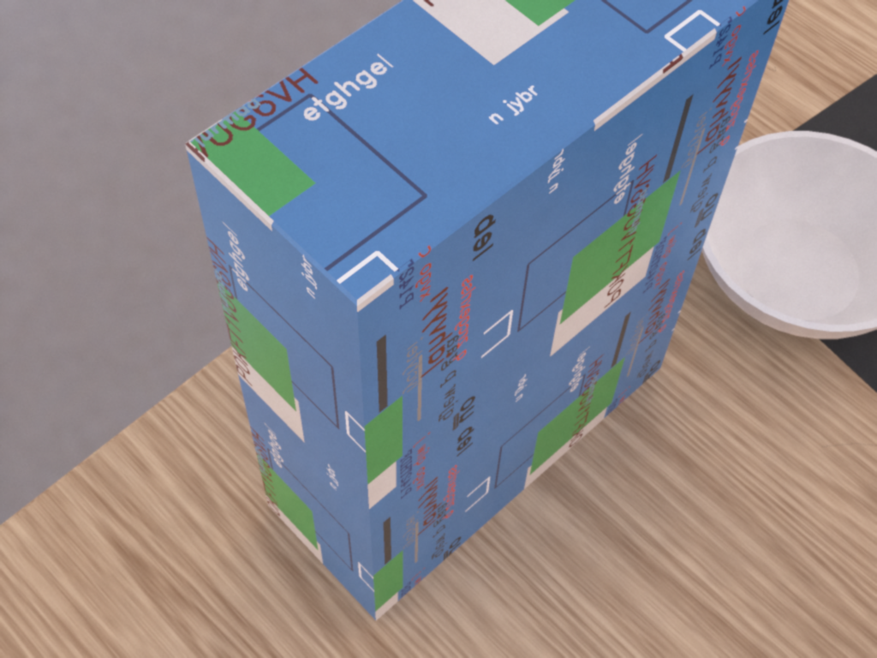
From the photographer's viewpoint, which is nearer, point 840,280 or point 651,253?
point 651,253

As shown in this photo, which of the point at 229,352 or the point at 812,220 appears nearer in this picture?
the point at 229,352

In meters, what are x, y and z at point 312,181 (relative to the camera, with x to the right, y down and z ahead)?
(-0.029, -0.034, 0.293)

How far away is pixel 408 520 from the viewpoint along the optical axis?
40.7 cm

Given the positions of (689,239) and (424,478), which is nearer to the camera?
(424,478)

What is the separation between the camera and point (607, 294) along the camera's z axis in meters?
0.40

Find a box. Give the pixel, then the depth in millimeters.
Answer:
[464,252], 299 millimeters

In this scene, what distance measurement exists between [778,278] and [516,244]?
24.7 centimetres

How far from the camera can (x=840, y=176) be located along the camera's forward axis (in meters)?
0.54

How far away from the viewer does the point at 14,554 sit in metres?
0.47

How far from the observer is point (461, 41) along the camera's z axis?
12.46 inches

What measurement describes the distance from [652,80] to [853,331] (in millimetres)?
214

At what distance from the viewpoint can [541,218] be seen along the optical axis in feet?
1.05

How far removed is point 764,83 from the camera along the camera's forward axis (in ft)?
1.95

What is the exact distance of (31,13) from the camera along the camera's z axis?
0.75 metres

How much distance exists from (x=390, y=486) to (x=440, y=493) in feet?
0.14

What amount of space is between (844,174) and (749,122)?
5.9cm

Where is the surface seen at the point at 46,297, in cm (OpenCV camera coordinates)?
(-28.6, -2.3, 93.9)
